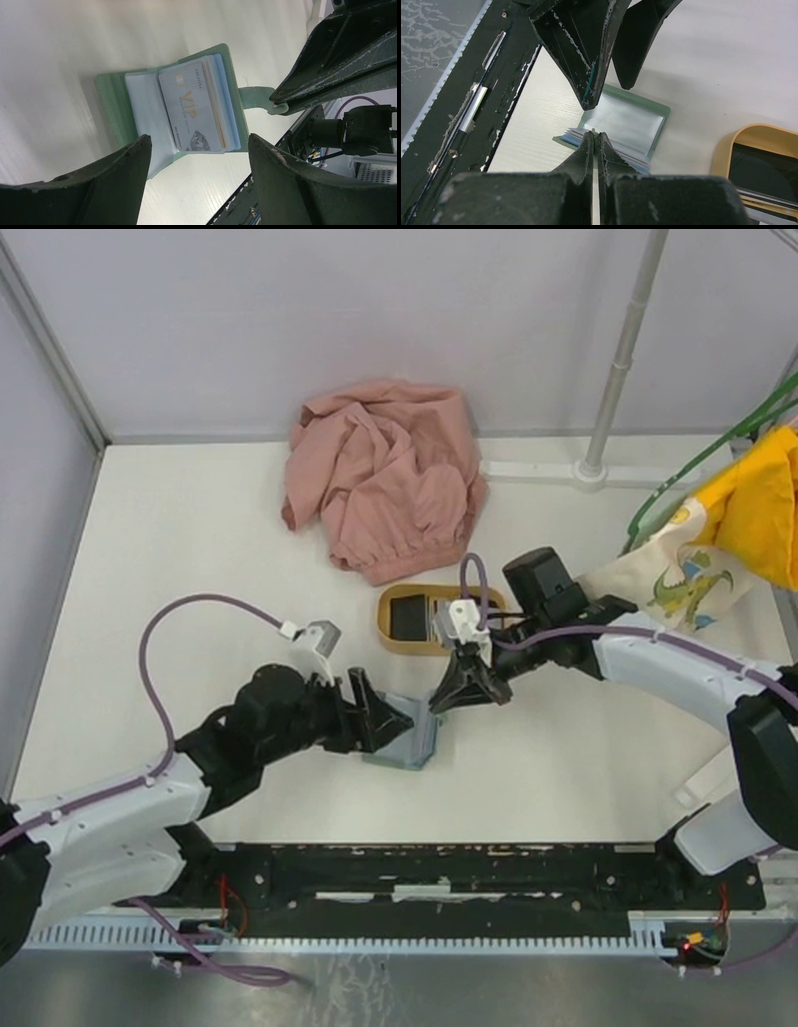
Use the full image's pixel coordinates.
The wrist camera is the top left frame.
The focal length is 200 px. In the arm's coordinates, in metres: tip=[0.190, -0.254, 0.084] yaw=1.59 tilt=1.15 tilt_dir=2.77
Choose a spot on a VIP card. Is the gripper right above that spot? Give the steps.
VIP card: at (192, 110)
Spot straight below the gripper: (150, 138)
Error right in the picture ≈ 0.025 m
Error up in the picture ≈ 0.028 m
Picture right, in the arm's axes = (cos(yaw), sin(yaw)) = (cos(1.59), sin(1.59)) = (-0.019, 1.000)
Picture up, in the arm's axes = (-sin(yaw), cos(yaw)) = (-1.000, -0.019)
Move = error right * picture right + error up * picture up = 0.025 * (-0.019, 1.000) + 0.028 * (-1.000, -0.019) = (-0.028, 0.024) m
Target = tip + move = (0.190, -0.254) + (-0.028, 0.024) = (0.162, -0.230) m
Distance to move = sqrt((-0.028)^2 + 0.024^2) = 0.037 m
Lined up (within 0.02 m)? 0.037 >= 0.02, so no
